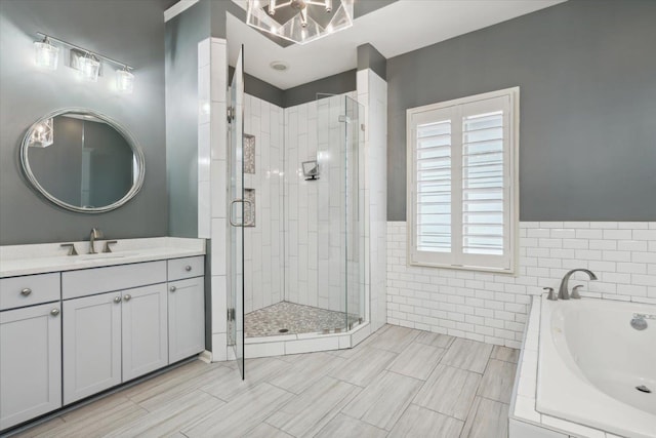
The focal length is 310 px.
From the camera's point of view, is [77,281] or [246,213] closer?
[77,281]

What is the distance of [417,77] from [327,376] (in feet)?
9.73

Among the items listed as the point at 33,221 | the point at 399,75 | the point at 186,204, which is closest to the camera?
the point at 33,221

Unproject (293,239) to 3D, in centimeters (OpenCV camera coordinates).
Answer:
(-44, 26, 401)

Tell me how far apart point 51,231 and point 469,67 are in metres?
3.74

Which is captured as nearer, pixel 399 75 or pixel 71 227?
pixel 71 227

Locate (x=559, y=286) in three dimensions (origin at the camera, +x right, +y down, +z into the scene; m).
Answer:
(1.90, 0.56, 2.56)

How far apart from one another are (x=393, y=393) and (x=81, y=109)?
3073 mm

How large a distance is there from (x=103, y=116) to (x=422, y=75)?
295 centimetres

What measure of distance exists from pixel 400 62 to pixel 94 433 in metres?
3.88

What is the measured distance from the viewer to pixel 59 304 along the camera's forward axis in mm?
1799

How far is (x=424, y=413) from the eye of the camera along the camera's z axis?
1.86 meters

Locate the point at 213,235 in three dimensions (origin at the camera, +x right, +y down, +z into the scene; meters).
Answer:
(-0.92, 0.13, 2.52)

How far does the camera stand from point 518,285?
272 cm

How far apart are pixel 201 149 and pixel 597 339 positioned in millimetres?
3215

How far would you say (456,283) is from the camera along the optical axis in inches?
119

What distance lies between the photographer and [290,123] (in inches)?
163

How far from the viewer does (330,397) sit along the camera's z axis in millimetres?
2029

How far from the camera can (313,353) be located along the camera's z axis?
105 inches

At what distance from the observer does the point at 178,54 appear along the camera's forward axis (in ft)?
9.09

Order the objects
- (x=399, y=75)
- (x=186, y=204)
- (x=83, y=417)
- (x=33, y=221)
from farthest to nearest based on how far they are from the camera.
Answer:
(x=399, y=75) > (x=186, y=204) > (x=33, y=221) > (x=83, y=417)

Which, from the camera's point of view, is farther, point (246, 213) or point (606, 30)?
point (246, 213)

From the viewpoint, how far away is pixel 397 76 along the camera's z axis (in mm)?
3381
